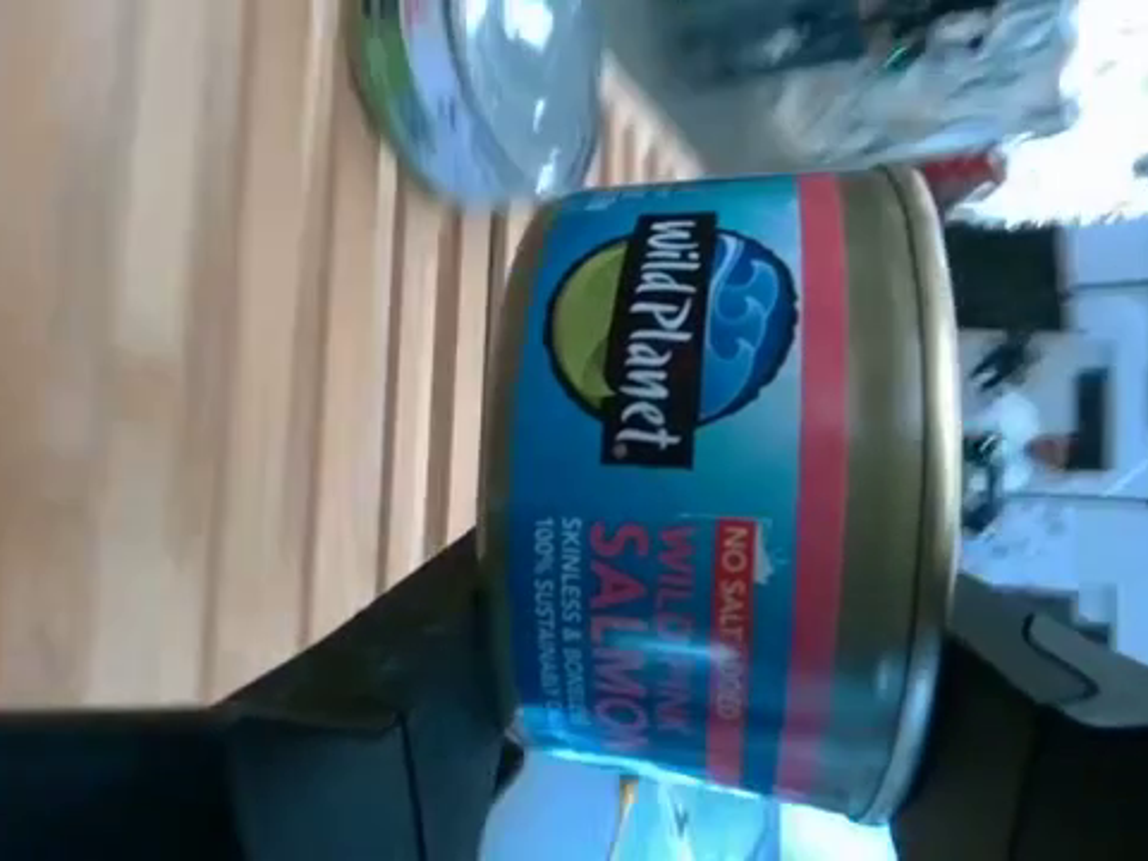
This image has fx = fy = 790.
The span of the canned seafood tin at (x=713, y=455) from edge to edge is 4 cm.
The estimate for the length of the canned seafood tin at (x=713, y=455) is 6 cm.
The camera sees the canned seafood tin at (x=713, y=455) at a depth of 7 cm.
